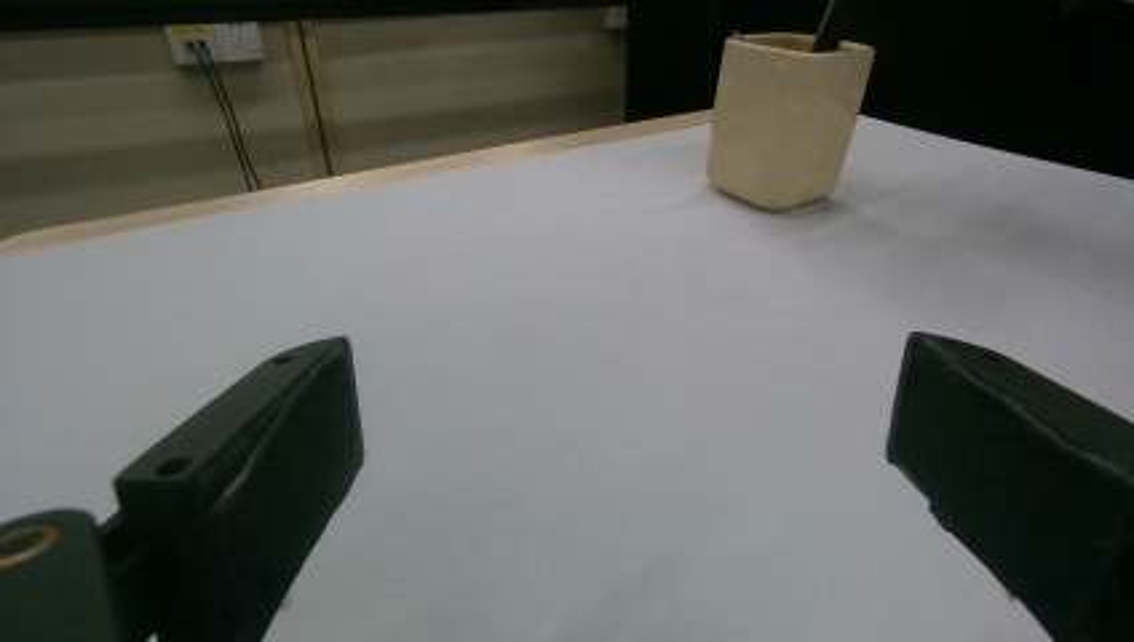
Query: Check whether the cup measures more than 7cm from side to side. (Y/N)
Result: Y.
